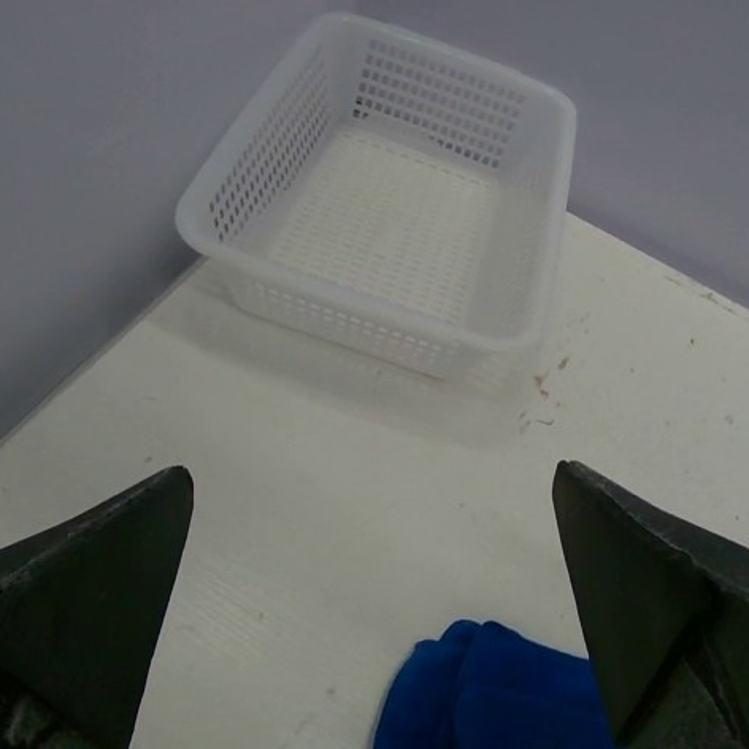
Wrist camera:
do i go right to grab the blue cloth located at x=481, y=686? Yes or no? Yes
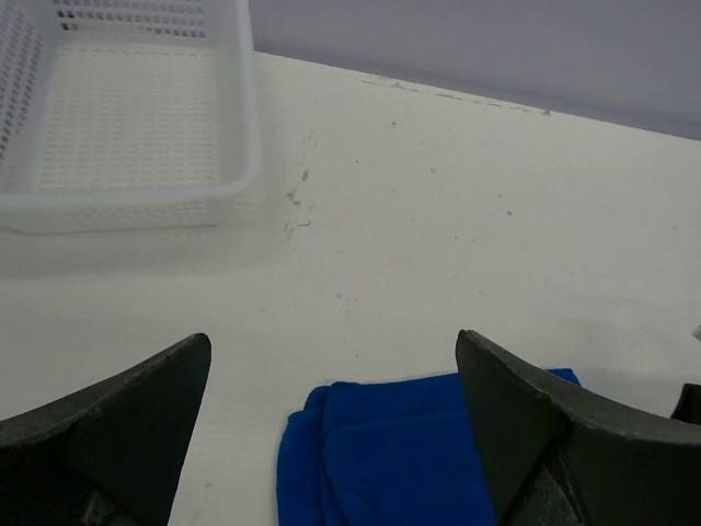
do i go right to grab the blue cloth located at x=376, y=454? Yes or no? Yes
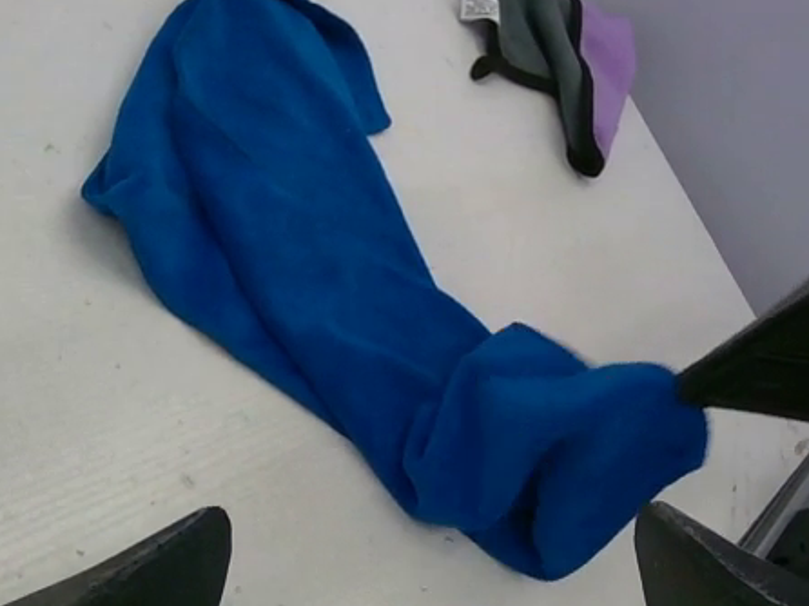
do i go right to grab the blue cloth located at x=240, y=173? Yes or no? No
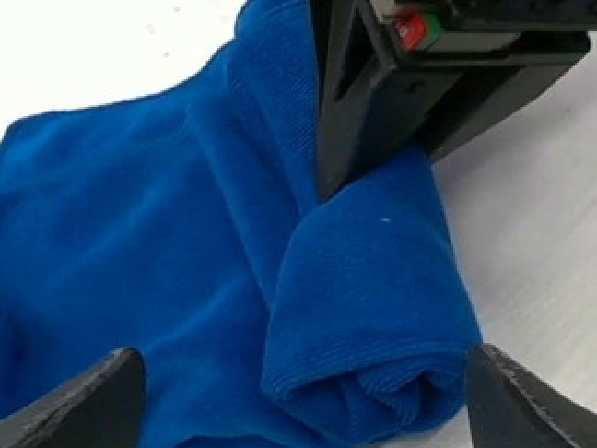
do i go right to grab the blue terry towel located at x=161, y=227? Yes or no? No
